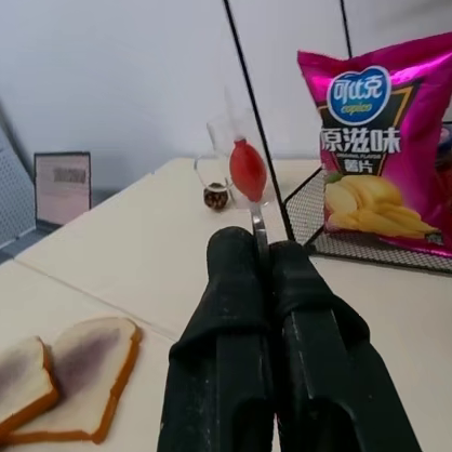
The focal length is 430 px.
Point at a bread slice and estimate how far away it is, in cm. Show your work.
Position in the image: (94, 354)
Edge pixels: (53, 440), (117, 318)
Apparent span = √((117 - 53)² + (440 - 318)²) = 138 px
Actual span ≈ 12.7 cm
Distance = focal length × actual span / apparent span = 430 × 12.7 / 138 = 39.6 cm
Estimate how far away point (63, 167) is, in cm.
112.8
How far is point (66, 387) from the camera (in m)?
0.367
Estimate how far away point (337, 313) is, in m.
0.069
